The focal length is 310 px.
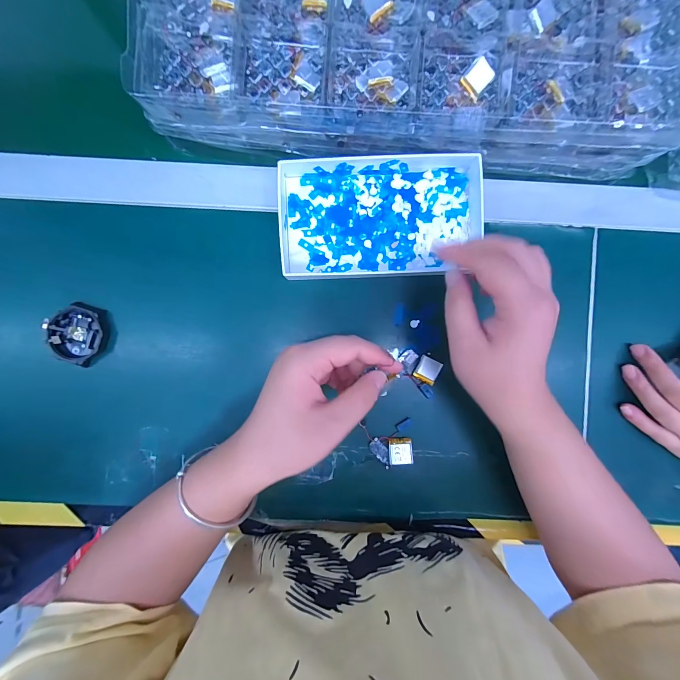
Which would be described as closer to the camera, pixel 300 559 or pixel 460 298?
pixel 460 298

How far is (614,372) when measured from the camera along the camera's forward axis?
29.6cm

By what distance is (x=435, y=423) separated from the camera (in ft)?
0.969

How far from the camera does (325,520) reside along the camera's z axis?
0.991 feet

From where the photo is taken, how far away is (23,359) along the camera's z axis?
0.295 m

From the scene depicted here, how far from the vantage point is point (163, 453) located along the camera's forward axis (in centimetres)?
29.5

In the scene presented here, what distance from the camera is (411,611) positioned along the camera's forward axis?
206 mm

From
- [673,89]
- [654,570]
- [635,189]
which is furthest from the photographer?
[635,189]

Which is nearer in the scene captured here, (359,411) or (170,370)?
(359,411)

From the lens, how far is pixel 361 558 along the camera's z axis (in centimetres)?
24.7

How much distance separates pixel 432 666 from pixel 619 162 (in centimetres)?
40.4

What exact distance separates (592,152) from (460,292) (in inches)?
7.46

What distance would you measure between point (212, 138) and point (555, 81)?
292 millimetres

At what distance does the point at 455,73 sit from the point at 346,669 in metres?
0.416

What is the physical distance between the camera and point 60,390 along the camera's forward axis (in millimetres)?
298

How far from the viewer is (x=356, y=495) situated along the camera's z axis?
301 millimetres

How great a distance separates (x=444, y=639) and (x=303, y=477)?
0.503ft

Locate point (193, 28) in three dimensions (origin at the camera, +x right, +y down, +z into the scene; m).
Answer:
(-0.115, -0.246, 0.246)

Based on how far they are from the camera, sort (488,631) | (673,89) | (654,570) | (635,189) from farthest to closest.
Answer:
1. (635,189)
2. (673,89)
3. (654,570)
4. (488,631)

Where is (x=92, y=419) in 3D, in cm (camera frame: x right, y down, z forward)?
(-23.8, 7.6, 29.9)

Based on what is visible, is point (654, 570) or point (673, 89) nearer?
point (654, 570)

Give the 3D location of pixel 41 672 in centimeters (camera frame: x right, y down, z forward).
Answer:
(-18.2, 20.2, 19.0)
